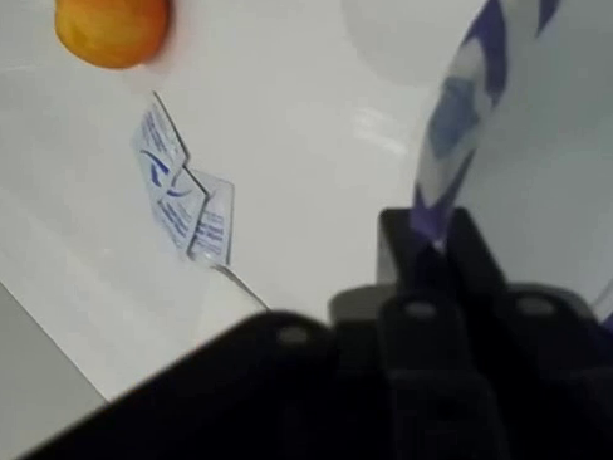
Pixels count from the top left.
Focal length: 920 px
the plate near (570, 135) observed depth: 20.1 centimeters
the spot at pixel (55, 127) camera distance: 73.7 centimeters
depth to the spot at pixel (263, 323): 12.4 centimeters
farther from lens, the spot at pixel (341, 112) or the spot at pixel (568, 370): the spot at pixel (341, 112)
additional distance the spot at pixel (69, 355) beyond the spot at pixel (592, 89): 58.6 centimeters
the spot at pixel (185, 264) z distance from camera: 61.6 centimeters
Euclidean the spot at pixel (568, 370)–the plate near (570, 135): 10.1 centimeters
